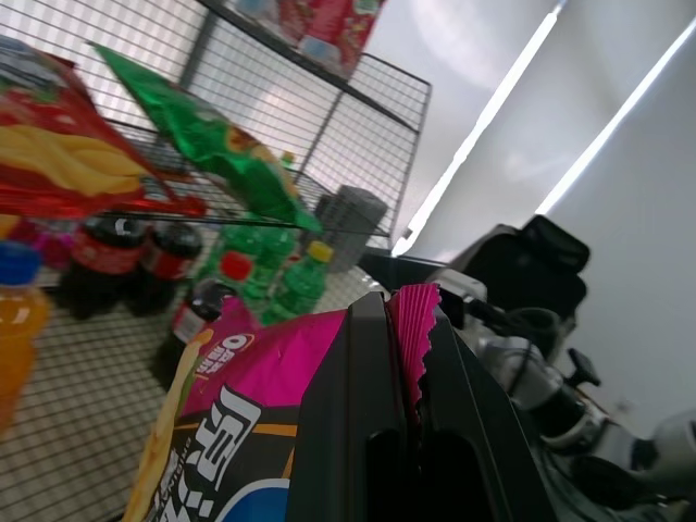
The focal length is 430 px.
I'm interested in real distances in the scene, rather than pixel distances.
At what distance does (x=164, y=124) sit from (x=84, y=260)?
7.62 inches

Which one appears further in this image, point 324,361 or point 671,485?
point 671,485

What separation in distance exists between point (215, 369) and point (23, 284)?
0.192m

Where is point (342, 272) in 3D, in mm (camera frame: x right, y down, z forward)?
(-6, 20, 917)

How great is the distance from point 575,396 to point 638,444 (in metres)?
0.074

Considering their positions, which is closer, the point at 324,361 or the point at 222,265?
the point at 324,361

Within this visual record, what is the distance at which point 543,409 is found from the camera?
44.1 cm

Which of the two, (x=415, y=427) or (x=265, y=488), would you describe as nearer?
(x=415, y=427)

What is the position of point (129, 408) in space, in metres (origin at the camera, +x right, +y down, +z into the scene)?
(-0.196, 0.133, 0.384)

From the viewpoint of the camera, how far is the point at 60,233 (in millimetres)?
446

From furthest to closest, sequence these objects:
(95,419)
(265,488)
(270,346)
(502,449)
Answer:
1. (95,419)
2. (270,346)
3. (265,488)
4. (502,449)

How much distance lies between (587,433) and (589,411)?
24 mm

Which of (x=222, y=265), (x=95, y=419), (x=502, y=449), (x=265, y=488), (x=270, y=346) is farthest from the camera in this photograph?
(x=222, y=265)

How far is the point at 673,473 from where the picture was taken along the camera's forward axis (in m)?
0.382

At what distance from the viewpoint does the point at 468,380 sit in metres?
0.069

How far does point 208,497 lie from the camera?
115mm

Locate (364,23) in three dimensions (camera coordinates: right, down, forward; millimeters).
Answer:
(23, -273, 476)

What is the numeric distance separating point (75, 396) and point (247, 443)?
0.332 meters

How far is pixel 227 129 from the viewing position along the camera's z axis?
317 mm

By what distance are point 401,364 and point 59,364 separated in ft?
1.359

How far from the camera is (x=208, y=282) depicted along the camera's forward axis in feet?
1.340

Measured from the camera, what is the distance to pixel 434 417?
6.4 centimetres

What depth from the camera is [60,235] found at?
0.445m
